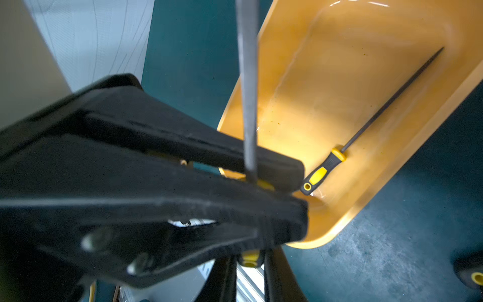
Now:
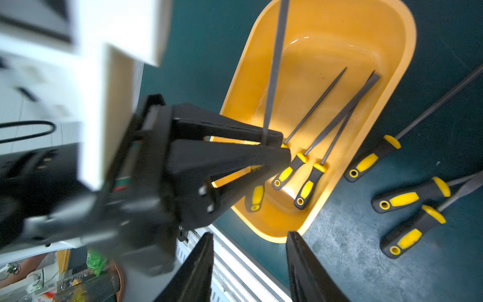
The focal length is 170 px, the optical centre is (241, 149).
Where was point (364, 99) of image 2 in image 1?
[419, 84]
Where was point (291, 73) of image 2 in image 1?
[324, 46]
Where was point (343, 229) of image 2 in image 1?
[368, 236]
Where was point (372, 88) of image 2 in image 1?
[432, 70]
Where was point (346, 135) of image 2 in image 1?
[387, 127]
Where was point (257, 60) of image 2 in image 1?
[285, 26]
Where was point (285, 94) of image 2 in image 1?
[314, 73]
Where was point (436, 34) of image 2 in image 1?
out of view
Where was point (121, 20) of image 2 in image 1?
out of view
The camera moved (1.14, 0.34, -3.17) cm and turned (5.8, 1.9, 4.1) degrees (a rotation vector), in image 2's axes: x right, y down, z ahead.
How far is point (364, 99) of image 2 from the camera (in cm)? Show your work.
Match in image 1: (419, 84)
Lens distortion: small
With the camera's turn undone = (419, 84) rotated by (-5.8, -1.9, -4.1) degrees = (398, 93)
Disparity in x = 398 - 364 = 34 px
Pixels from centre = 398 - 241 = 157 px
Depth = (focal length * move right - pixels from centre * move ahead) / disparity = (170 * 1.14 - 157 * (-3.17)) / 34 = (193.8 - (-497.69)) / 34 = 691.49 / 34 = 20.3 cm
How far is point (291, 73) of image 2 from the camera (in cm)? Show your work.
Match in image 1: (324, 46)
Lens distortion: small, but non-square pixels can throw off triangulation
Estimated depth ≈ 24.9 cm
